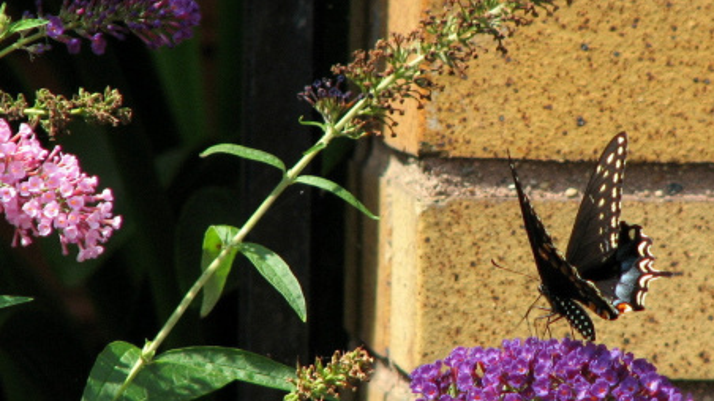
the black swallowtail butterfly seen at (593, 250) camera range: 45.7 cm
